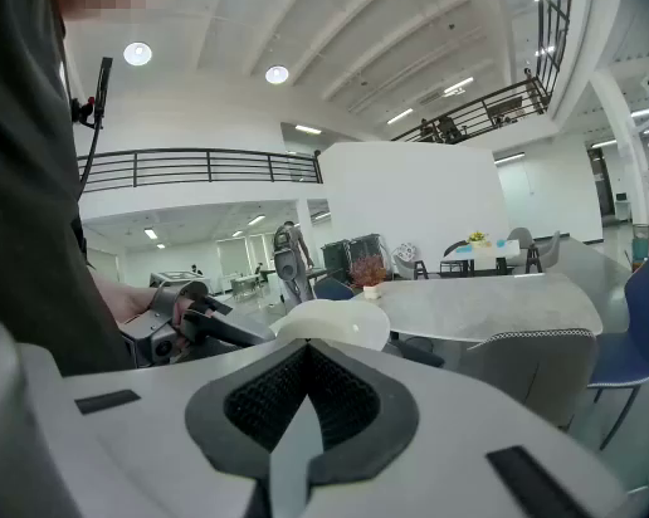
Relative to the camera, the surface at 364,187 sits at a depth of 4.2 m.
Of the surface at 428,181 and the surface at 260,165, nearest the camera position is the surface at 428,181.
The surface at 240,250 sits 7.6 m from the camera.
